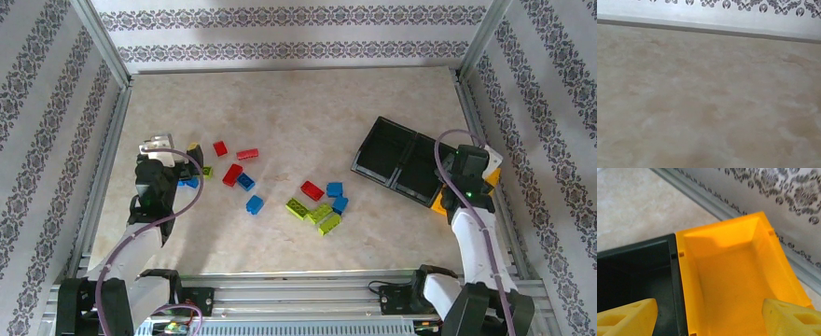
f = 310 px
(1) Checking: how far is the point at column 608, row 54 from my camera right now?
Solution: The depth is 452 mm.
(2) Could you tell me how far apart the point at column 782, row 35 and the point at column 794, row 50 really are?
Solution: roughly 50 mm
(3) How much distance separates the camera from the point at column 808, row 146?
Solution: Its depth is about 336 mm.
(4) I want to know how far the point at column 794, row 50 is from the camera.
Solution: 495 mm, roughly.
(5) What distance separates the point at column 808, row 146 from the point at column 649, row 62?
Solution: It's about 238 mm.
(6) Give me the range from the camera to the point at column 782, row 35.
Solution: About 535 mm from the camera.
(7) How far into the scene is the point at column 709, row 20, counting from the camera?
Solution: Its depth is about 529 mm.
(8) Depth estimate for the point at column 649, row 62, please.
Solution: About 440 mm.
